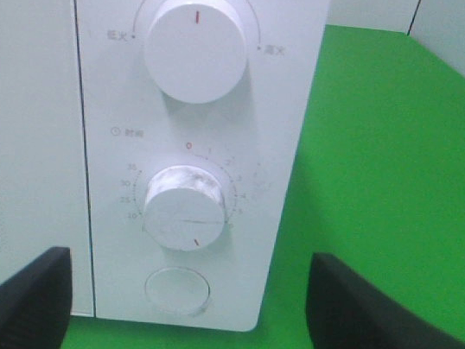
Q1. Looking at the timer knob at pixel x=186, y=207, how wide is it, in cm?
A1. 3.5cm

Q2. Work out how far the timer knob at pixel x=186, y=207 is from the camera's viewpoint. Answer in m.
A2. 0.188m

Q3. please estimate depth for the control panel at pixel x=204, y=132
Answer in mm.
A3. 186mm

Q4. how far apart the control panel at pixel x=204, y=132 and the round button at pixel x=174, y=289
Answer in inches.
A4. 3.9in

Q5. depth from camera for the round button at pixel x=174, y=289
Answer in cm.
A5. 23.8cm

